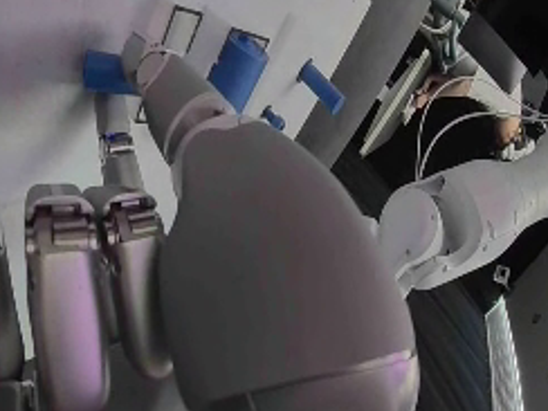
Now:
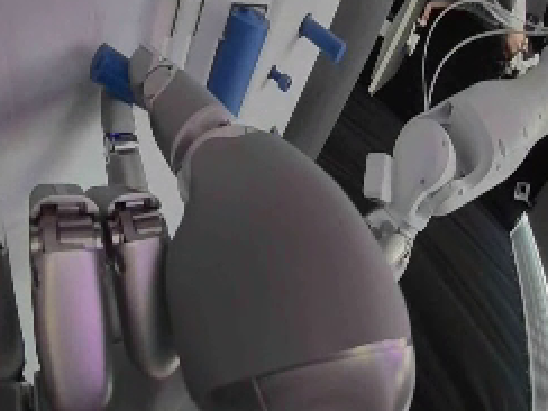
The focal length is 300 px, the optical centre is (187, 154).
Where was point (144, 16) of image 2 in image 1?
[137, 19]
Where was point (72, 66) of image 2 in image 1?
[54, 53]
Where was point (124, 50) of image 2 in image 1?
[116, 48]
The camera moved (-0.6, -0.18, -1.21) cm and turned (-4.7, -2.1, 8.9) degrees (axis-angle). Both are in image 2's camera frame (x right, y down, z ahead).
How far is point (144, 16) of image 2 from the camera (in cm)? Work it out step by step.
In image 1: (137, 19)
Lens distortion: too large to triangulate
Estimated depth ≈ 14.6 cm
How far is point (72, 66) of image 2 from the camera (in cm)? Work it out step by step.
In image 1: (54, 53)
Lens distortion: too large to triangulate
Estimated depth ≈ 13.1 cm
